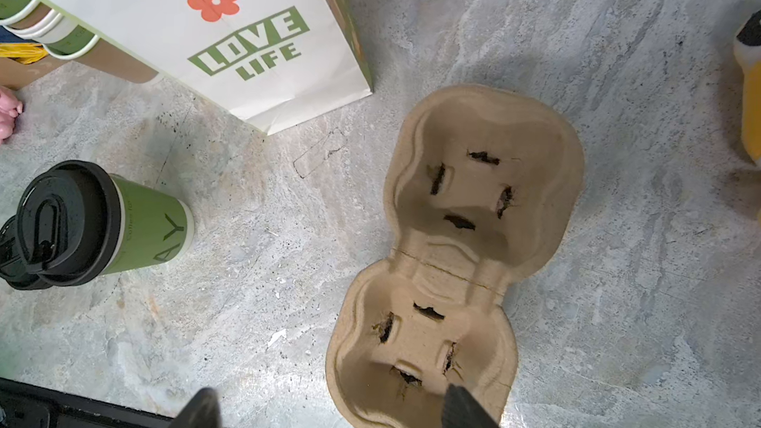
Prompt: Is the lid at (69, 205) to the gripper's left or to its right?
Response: left

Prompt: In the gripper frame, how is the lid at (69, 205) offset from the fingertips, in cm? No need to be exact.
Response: left 18, down 3 and forward 17

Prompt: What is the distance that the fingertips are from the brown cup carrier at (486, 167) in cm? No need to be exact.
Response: 21

